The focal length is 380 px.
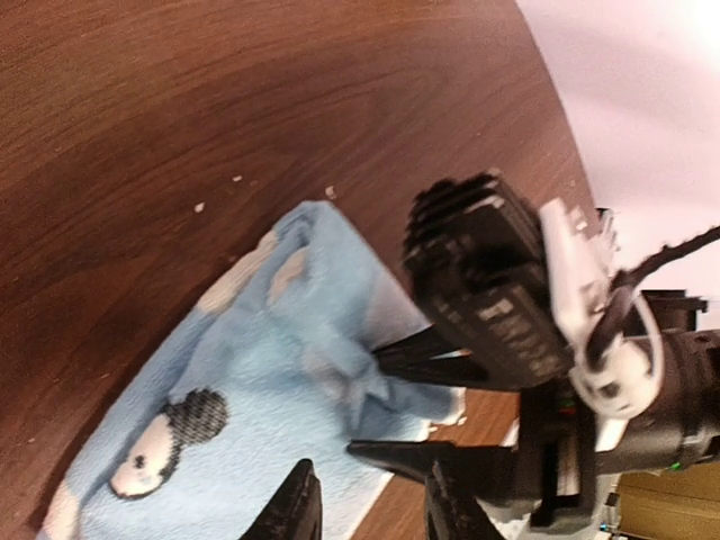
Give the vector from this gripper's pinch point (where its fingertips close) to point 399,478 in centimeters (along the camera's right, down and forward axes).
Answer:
(1.8, 7.0, 12.0)

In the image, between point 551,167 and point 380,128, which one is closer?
point 380,128

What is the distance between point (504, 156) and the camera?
0.297 m

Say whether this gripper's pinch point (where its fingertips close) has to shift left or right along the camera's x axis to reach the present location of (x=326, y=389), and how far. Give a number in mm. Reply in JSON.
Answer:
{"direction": "left", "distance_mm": 20}

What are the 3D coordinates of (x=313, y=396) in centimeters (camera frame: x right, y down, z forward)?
(-2.4, 5.0, 15.7)

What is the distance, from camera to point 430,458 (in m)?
0.125

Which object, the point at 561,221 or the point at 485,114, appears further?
the point at 485,114

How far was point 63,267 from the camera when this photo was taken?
0.108 meters

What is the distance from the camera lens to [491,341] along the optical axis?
7.8cm

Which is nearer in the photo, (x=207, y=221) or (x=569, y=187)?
(x=207, y=221)

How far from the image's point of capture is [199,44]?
139 millimetres

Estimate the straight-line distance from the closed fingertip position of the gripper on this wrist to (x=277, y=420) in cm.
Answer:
6.5

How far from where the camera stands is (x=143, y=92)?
12.5 centimetres

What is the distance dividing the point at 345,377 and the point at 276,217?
7.9 cm

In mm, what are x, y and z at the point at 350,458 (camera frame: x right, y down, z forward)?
(-9, 85, 169)

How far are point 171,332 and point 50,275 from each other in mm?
54

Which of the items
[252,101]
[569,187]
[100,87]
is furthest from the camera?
[569,187]

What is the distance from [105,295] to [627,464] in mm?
207

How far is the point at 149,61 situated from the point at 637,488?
294.3cm

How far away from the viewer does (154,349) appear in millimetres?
131

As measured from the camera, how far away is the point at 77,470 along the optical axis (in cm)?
10.1

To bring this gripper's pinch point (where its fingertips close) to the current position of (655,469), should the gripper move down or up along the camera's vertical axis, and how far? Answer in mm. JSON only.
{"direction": "down", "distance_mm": 22}

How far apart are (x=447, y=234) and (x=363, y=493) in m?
0.155

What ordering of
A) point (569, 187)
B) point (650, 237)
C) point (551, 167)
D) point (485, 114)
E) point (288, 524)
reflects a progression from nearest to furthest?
point (288, 524) → point (485, 114) → point (551, 167) → point (569, 187) → point (650, 237)

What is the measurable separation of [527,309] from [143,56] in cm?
17.2

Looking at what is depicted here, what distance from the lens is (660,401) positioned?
0.338ft

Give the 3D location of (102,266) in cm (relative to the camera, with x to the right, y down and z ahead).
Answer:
(-10.0, -0.6, 11.8)
